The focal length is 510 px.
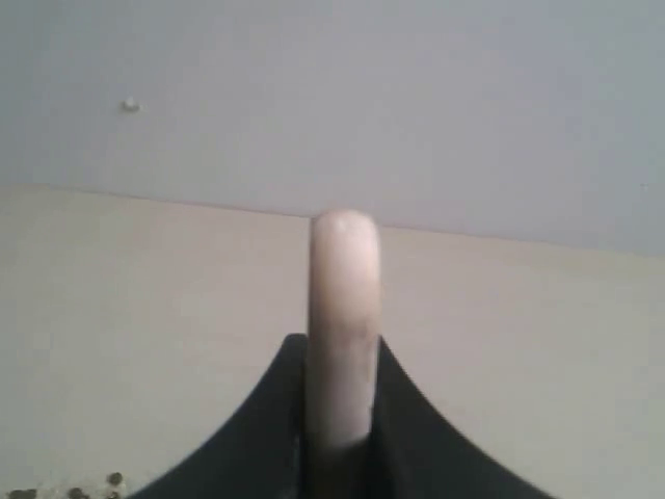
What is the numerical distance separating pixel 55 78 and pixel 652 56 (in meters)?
0.601

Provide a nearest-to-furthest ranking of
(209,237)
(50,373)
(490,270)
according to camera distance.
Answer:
(50,373) < (490,270) < (209,237)

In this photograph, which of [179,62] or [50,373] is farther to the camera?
[179,62]

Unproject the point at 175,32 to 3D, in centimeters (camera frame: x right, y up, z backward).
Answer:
(-15.7, 19.8, -52.1)

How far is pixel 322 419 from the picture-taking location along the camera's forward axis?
0.274 ft

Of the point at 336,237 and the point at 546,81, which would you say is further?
the point at 546,81

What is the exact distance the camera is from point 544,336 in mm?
451

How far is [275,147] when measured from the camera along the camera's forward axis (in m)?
0.568

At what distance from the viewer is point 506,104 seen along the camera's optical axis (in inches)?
18.97

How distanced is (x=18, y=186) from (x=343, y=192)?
0.442m

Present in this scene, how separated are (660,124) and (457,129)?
0.571 feet

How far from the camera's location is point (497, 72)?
466 mm

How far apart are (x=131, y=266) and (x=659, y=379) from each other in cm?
49.6

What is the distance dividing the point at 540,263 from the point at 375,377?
1.597ft

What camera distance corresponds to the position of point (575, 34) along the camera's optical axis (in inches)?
17.08

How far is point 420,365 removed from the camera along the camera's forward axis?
0.428 m

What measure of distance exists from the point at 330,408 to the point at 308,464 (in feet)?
0.041

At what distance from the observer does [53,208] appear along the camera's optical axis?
641 mm

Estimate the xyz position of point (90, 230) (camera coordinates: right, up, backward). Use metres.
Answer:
(-0.279, -0.002, -0.599)

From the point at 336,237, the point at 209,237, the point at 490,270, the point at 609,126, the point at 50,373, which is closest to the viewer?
the point at 336,237

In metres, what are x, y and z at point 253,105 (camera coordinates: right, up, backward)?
(-0.083, 0.131, -0.546)

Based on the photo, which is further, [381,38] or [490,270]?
[490,270]

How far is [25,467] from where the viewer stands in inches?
14.26
